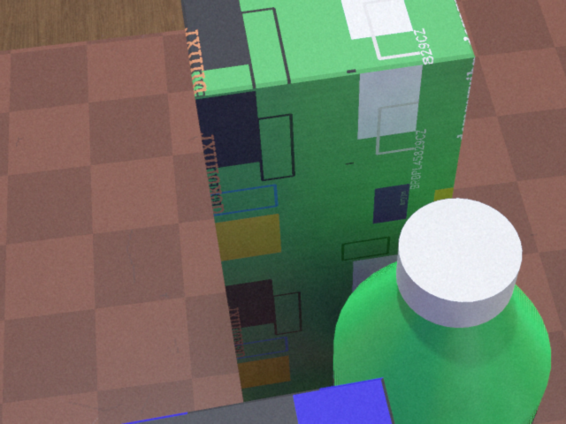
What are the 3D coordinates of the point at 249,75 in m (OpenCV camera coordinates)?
(-0.008, -0.035, 0.273)

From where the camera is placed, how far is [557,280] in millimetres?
457

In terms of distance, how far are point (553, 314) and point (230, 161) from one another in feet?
0.678

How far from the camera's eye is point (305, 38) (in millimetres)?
279

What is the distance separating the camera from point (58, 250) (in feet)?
1.556

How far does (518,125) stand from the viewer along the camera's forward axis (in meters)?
0.504

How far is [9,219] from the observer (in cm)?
48.5

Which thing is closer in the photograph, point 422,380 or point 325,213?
point 422,380

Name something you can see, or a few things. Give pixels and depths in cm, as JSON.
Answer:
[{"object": "box", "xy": [319, 158], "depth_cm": 30.0}]

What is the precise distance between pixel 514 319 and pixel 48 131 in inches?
11.62

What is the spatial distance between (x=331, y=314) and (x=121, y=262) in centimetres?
12.9

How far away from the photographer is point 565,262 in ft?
1.514

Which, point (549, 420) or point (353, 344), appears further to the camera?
point (549, 420)

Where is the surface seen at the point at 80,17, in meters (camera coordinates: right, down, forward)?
(-0.298, -0.286, 1.583)

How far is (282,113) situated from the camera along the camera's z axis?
28.1 cm

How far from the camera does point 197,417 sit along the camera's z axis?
9.35 inches

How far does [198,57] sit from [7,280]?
0.224 meters
